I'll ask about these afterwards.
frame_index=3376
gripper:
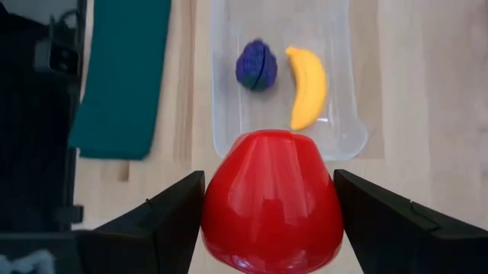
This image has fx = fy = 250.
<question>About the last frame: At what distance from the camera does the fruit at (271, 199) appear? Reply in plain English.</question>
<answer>That's 77 millimetres.</answer>
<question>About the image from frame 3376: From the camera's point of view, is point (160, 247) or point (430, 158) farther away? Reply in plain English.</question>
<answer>Point (430, 158) is deeper.</answer>
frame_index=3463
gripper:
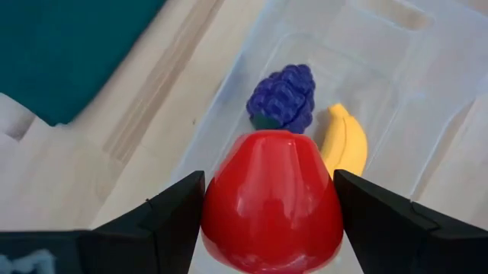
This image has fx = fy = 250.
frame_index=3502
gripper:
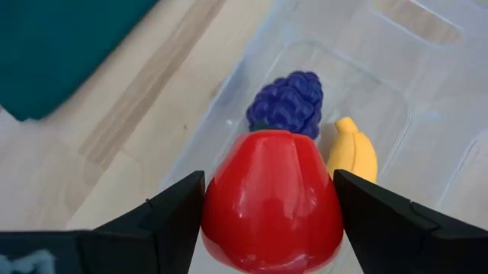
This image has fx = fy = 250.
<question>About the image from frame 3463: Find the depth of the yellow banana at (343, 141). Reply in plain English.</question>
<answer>Somewhere near 179 millimetres.</answer>
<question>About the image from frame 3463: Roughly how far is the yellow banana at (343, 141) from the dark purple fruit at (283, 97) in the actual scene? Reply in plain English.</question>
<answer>approx 55 millimetres</answer>
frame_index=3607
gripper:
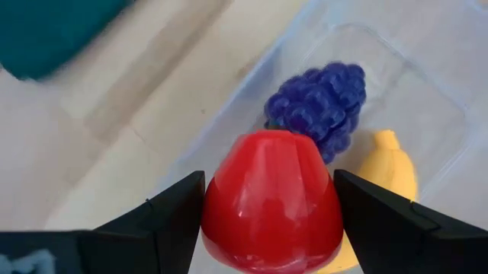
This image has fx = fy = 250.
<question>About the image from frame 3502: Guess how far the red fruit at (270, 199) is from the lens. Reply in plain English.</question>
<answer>It's roughly 80 millimetres from the lens.</answer>
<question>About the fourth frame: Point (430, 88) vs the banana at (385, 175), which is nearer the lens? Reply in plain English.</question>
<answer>The banana at (385, 175), it seems.</answer>
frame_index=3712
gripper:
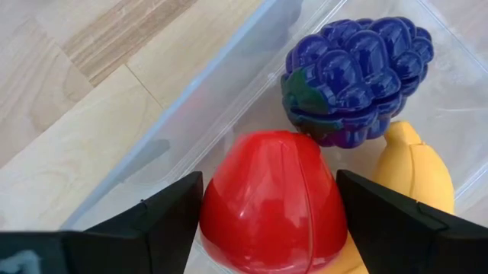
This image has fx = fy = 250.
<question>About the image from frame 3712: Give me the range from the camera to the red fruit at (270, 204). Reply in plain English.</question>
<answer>Depth: 77 millimetres.</answer>
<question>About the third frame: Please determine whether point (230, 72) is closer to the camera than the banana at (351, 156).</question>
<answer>No</answer>
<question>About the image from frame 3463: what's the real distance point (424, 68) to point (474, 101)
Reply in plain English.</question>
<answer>Just about 51 millimetres.</answer>
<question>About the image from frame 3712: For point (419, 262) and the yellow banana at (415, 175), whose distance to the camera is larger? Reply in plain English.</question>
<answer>It would be the yellow banana at (415, 175).</answer>
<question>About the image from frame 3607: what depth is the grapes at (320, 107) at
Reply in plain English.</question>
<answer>121 millimetres from the camera.</answer>
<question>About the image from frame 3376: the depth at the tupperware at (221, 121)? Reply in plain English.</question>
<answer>About 322 millimetres.</answer>
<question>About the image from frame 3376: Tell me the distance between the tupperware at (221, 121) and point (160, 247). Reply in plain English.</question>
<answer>~265 millimetres</answer>
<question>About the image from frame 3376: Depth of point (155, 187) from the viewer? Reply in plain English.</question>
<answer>Estimated at 334 millimetres.</answer>
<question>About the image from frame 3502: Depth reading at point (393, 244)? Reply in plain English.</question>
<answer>The depth is 68 millimetres.</answer>
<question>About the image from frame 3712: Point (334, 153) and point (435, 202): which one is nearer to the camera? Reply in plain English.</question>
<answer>Going with point (435, 202).</answer>
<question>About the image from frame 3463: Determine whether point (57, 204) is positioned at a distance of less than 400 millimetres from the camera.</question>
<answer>Yes</answer>
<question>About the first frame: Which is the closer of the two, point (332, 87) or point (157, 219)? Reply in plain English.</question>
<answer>Point (157, 219) is in front.</answer>
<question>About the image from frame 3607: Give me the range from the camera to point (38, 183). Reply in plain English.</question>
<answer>175 millimetres.</answer>
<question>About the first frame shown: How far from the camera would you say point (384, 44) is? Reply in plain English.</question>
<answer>Depth: 288 millimetres.</answer>
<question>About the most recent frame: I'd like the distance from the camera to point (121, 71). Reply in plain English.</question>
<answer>It's roughly 119 millimetres from the lens.</answer>
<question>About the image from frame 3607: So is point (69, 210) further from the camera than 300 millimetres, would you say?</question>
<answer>No</answer>
